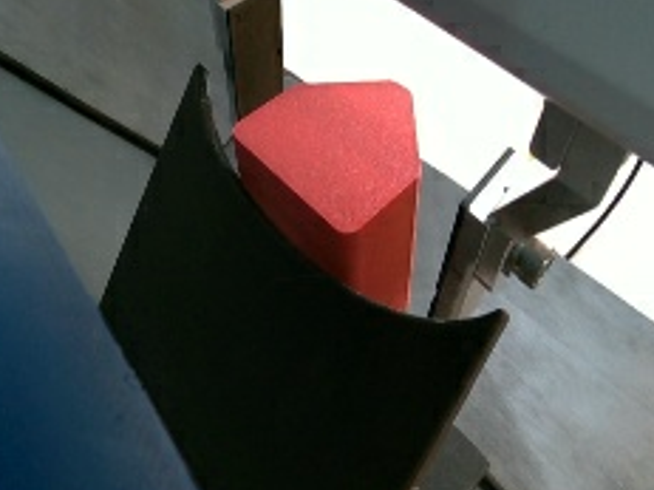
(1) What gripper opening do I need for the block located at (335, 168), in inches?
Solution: 1.9 in
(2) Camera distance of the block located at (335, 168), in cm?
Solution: 12.5 cm
